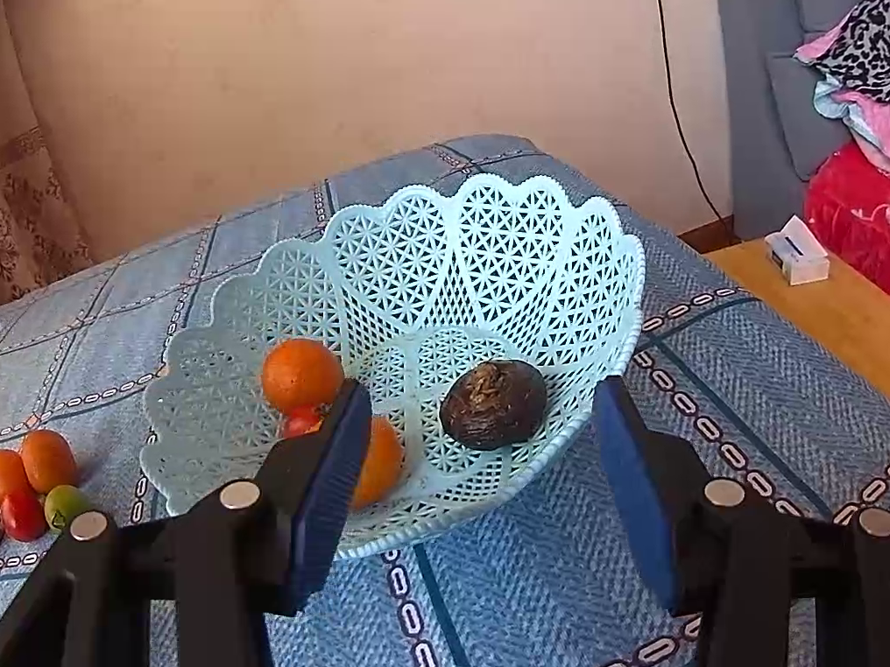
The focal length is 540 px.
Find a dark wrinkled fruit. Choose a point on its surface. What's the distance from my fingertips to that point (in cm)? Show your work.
Where the fingertips would meet: at (486, 401), depth ≈ 12.9 cm
Dark wrinkled fruit: at (494, 407), depth ≈ 18.9 cm
Ahead = object depth - fingertip depth = 18.9 - 12.9 = 6.0 cm
Right of the fingertips ≈ 0.3 cm
Down from the fingertips ≈ 1.9 cm
Straight-line distance = √(ahead² + right² + down²) = √(6.0² + 0.3² + 1.9²) = 6.3 cm
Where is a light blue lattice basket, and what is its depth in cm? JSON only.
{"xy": [426, 284], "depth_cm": 29.7}
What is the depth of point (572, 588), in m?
0.145
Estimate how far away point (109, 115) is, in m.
0.977
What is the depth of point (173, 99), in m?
1.015
